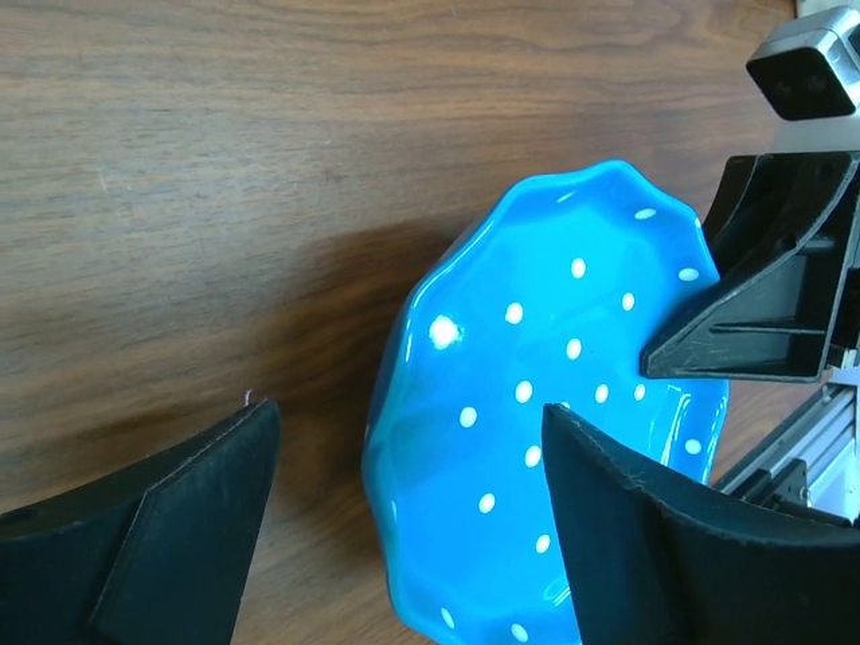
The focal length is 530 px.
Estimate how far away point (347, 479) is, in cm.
22.5
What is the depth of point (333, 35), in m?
0.206
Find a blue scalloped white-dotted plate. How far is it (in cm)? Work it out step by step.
Location: (542, 308)
Opposite edges: (392, 598), (694, 213)
Apparent size = sqrt((694 - 392)**2 + (598 - 213)**2) = 489 px
True size ~ 18.3 cm
Depth = focal length * true size / apparent size = 530 * 18.3 / 489 = 19.8 cm
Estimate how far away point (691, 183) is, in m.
0.387
